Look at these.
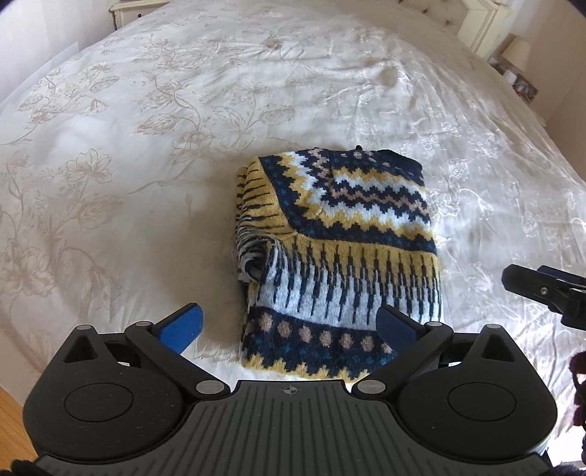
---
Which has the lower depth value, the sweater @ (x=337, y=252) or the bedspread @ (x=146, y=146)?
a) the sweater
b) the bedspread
a
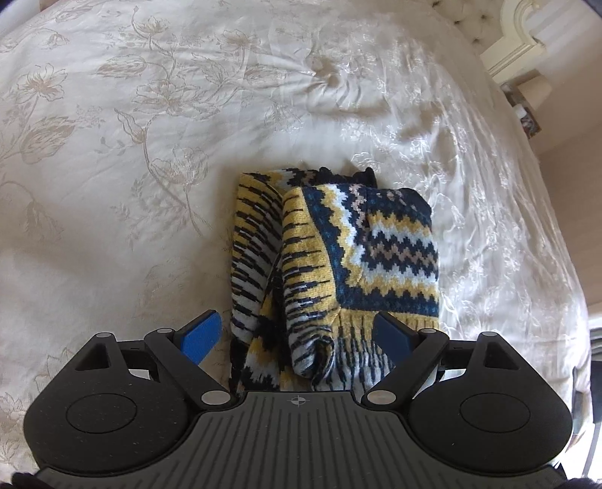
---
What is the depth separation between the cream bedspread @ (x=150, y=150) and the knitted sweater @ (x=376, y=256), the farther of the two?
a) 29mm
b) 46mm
b
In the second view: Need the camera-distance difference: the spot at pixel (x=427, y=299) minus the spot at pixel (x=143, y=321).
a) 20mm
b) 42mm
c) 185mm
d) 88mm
d
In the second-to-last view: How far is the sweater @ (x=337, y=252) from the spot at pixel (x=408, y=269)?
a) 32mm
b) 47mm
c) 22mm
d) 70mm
d
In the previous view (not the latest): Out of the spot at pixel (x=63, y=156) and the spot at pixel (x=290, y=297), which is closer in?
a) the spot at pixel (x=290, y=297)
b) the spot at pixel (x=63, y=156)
a
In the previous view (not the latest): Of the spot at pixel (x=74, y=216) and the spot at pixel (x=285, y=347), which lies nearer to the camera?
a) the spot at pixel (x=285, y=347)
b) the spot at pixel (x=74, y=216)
a
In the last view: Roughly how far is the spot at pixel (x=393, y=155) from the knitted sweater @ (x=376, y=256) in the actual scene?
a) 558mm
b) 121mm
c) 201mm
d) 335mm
c
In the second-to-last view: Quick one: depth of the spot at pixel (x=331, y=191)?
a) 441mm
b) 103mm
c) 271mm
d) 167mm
c
